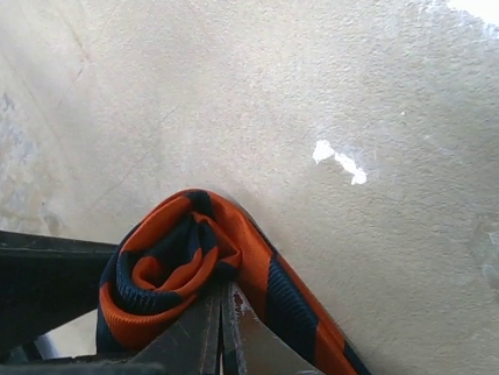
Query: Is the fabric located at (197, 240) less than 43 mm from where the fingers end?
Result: Yes.
